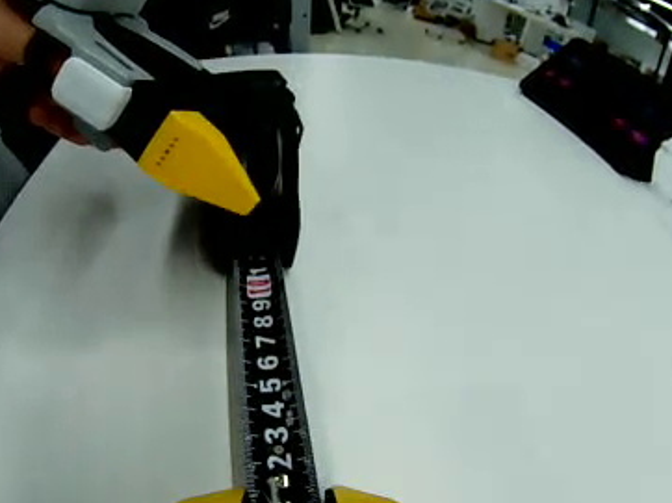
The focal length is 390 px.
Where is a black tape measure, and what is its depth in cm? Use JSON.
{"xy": [273, 451], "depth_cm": 11.7}
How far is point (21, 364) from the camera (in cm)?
15.5
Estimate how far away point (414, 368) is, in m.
0.163
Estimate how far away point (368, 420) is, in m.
0.148
